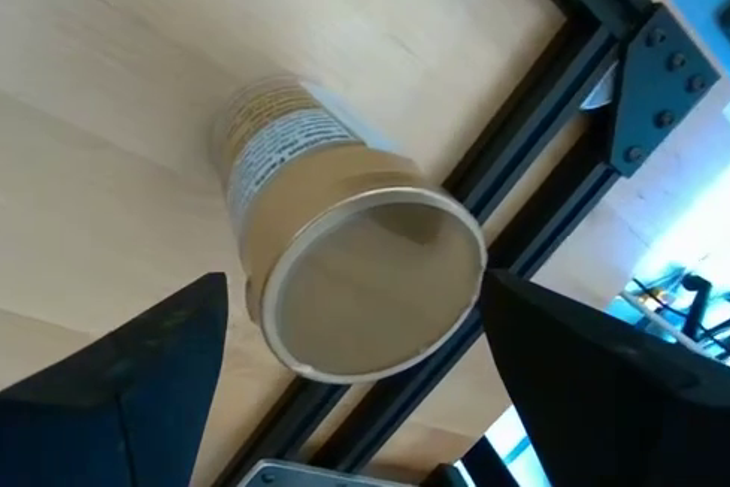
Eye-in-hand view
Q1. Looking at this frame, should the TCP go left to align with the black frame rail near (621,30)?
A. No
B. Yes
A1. A

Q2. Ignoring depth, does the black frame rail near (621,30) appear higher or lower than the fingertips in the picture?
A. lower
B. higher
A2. B

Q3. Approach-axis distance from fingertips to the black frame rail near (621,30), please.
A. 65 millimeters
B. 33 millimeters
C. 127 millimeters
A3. C

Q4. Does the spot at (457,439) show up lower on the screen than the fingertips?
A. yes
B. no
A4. A

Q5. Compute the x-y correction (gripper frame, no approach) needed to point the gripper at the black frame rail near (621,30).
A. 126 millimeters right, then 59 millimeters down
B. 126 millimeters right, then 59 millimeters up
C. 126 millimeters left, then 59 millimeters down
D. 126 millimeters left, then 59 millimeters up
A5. B

